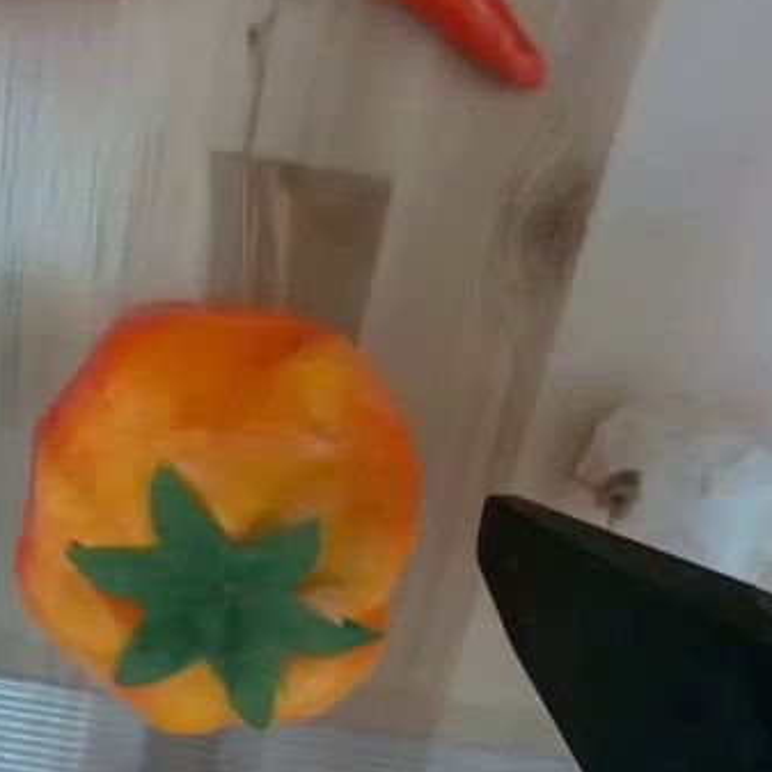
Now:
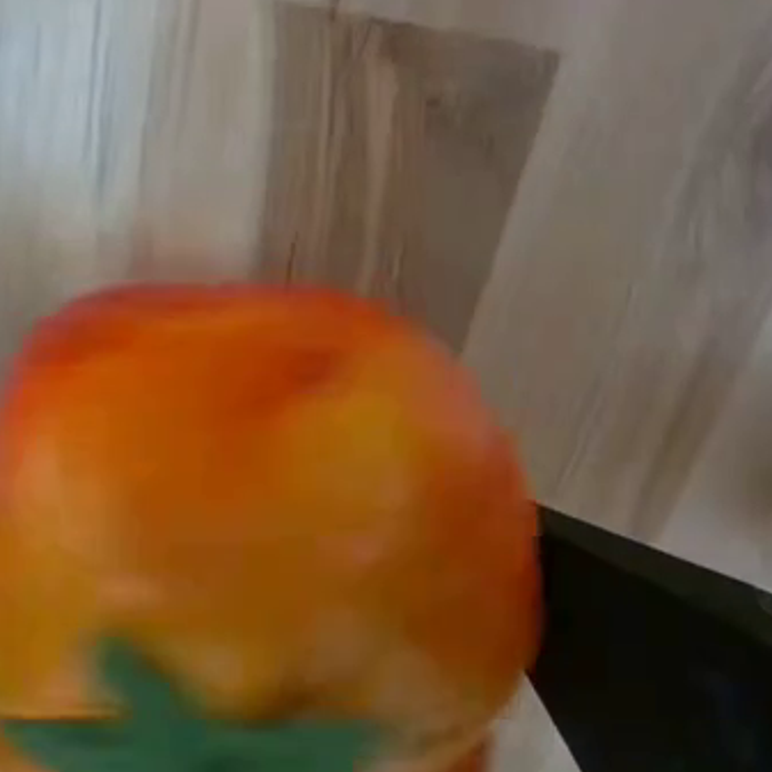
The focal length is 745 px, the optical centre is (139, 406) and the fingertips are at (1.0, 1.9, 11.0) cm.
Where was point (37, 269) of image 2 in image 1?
[53, 320]
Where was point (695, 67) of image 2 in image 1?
[479, 188]
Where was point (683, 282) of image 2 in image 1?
[493, 328]
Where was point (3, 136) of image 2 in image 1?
[31, 233]
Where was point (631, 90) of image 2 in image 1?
[441, 202]
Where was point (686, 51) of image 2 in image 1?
[472, 178]
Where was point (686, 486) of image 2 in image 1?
[516, 471]
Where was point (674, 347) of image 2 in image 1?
[493, 370]
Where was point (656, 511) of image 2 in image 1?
[497, 487]
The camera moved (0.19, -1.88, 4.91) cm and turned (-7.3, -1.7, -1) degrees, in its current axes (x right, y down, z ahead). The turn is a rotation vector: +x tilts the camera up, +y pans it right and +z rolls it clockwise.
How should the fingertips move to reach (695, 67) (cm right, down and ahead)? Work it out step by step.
Match in image 1: (479, 188)
Lens distortion: small
With the camera's turn undone = (479, 188) rotated by (7.3, 1.7, 1) degrees = (528, 83)
Shift in x = 528 - 695 = -167 px
Pixels from centre = 528 - 139 = 389 px
Depth = (focal length * move right - pixels from centre * move ahead) / shift = (745 * 0.19 - 389 * 4.91) / (-167) = (141.55 - 1909.99) / (-167) = -1768.44 / (-167) = 10.6 cm
Right of the camera = (x - centre x) * depth / focal length = (695 - 139) * 10.6 / 745 = 7.9 cm
Down from the camera = (y - centre y) * depth / focal length = (67 - 406) * 10.6 / 745 = -4.8 cm
From the fingertips = (right, down, depth) - fingertips = (7.9, -4.8, 10.6) - (1.0, 1.9, 11.0) = (6.9, -6.7, -0.4) cm
Between the fingers? no
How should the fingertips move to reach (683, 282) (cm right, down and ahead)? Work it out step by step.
Match in image 1: (493, 328)
Lens distortion: small
With the camera's turn undone = (493, 328) rotated by (7.3, 1.7, 1) degrees = (531, 235)
Shift in x = 531 - 683 = -152 px
Pixels from centre = 531 - 139 = 392 px
Depth = (focal length * move right - pixels from centre * move ahead) / shift = (745 * 0.19 - 392 * 4.91) / (-152) = (141.55 - 1924.72) / (-152) = -1783.17 / (-152) = 11.7 cm
Right of the camera: about 8.7 cm
Down from the camera: about -2.0 cm
From the fingertips = (right, down, depth) - fingertips = (8.7, -2.0, 11.7) - (1.0, 1.9, 11.0) = (7.7, -3.9, 0.7) cm
Between the fingers? no
